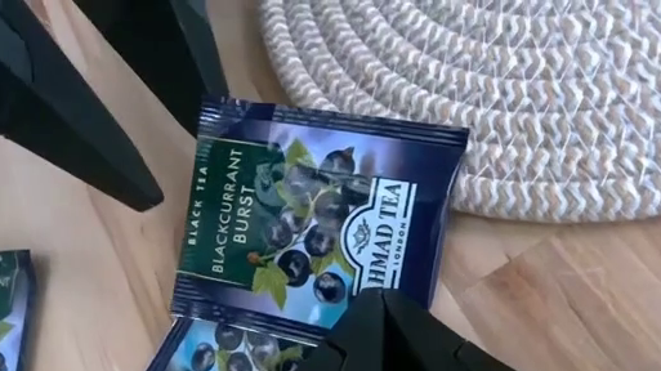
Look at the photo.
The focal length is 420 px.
the dark blue blackcurrant sachet located at (320, 191) real width: 0.07m
line length the dark tea sachet located at (217, 358) to the dark blue blackcurrant sachet located at (320, 191): 0.06m
the dark tea sachet located at (217, 358) z distance from camera: 0.12m
depth to the dark blue blackcurrant sachet located at (320, 191): 0.11m
